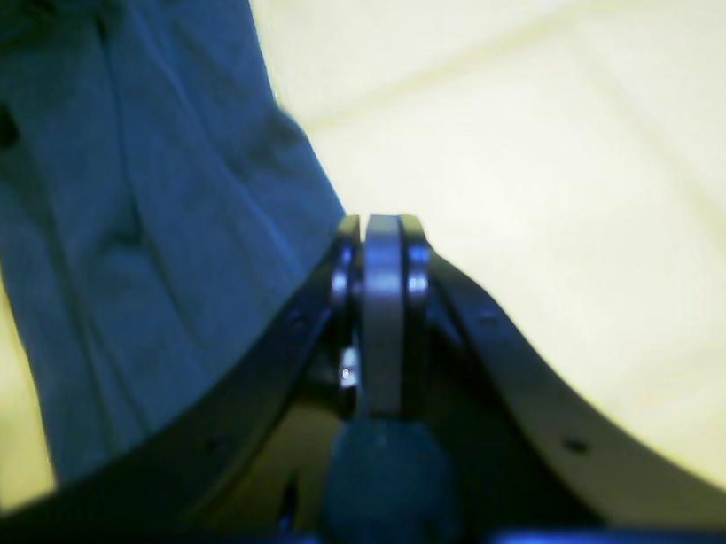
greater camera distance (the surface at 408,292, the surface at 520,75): the surface at 520,75
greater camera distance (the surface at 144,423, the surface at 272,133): the surface at 272,133
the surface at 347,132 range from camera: 28.6 centimetres
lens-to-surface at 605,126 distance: 27.8 centimetres
